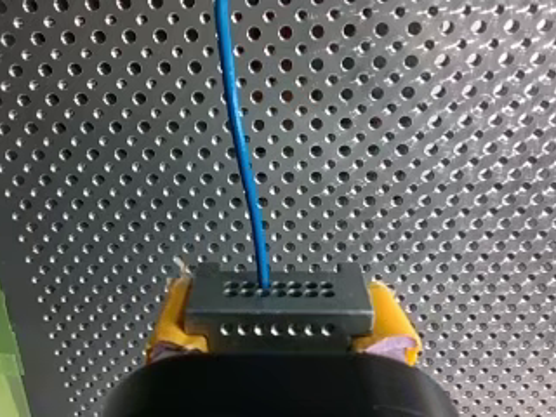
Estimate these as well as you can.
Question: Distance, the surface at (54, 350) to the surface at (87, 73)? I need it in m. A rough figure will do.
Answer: Approximately 0.26 m.

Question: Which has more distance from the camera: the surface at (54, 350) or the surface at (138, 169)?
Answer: The surface at (54, 350).

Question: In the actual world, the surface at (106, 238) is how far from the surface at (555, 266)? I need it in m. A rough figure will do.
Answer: Approximately 0.35 m.

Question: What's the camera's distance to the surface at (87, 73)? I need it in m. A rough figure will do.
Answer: Approximately 0.35 m.

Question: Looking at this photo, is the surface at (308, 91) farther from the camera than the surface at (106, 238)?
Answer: No.

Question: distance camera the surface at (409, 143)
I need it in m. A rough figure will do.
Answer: Approximately 0.37 m.

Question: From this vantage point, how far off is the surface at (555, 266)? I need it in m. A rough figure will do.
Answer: Approximately 0.41 m.

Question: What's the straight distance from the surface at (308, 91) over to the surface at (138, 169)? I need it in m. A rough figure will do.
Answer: Approximately 0.14 m.

